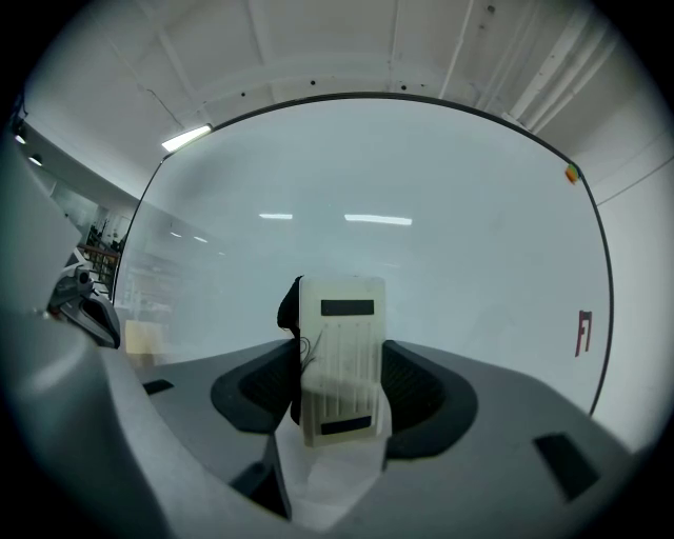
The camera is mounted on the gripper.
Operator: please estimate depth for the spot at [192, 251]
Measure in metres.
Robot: 0.172 metres.
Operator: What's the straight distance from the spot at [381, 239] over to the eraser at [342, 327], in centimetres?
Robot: 8.1 centimetres.
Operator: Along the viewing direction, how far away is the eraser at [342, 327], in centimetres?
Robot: 8.9 centimetres.
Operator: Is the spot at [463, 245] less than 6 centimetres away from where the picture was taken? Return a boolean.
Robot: False
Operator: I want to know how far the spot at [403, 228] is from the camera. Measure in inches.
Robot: 5.2 inches.
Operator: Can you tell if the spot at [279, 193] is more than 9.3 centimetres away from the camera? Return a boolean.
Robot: True
